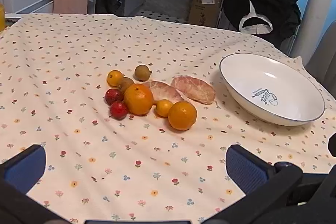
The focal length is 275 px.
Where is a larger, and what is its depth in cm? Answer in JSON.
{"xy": [138, 98], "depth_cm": 36.8}
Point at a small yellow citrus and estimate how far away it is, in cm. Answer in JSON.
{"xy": [164, 107], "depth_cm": 37.6}
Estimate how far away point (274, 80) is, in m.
0.50
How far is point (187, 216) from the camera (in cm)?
24.9
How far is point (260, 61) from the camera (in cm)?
51.5
